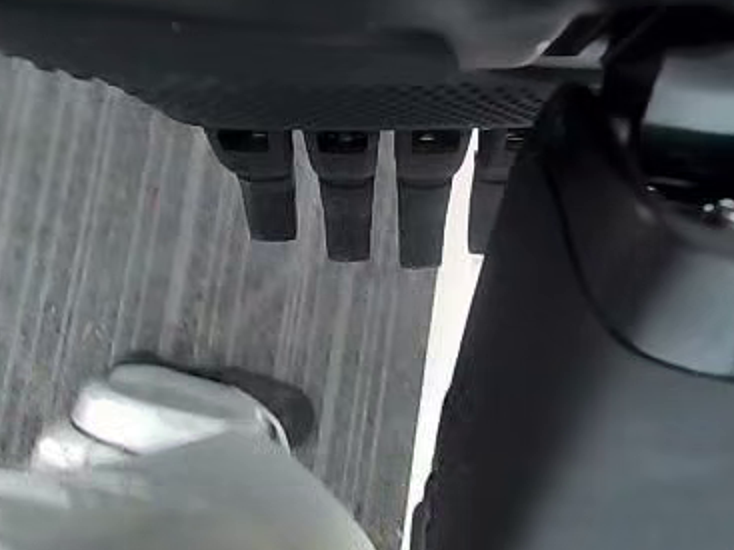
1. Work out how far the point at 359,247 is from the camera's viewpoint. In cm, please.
16.5
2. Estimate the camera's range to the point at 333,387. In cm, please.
65.7
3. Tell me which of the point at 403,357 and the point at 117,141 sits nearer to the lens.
point at 117,141
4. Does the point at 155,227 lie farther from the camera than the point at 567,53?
Yes.
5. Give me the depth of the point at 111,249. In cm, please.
59.1
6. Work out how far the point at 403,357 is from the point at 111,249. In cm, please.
31.5
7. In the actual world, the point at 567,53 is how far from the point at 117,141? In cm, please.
58.4
